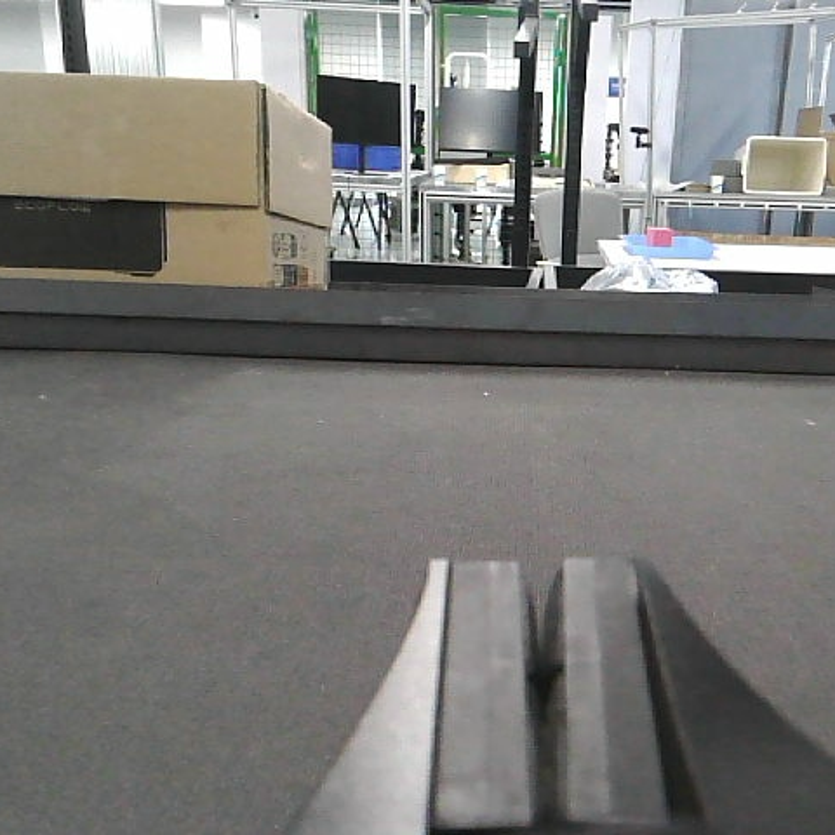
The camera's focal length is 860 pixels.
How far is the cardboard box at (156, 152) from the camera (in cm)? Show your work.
Real size ≈ 20.9 cm
Edge pixels: (151, 280), (159, 78)
Size in the image = √((159 - 151)² + (280 - 78)²) = 202 px
Depth = focal length × real size / size in the image = 860 × 20.9 / 202 = 89.0 cm
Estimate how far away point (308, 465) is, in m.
0.643
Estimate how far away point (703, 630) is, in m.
0.445
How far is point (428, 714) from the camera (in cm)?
8.8
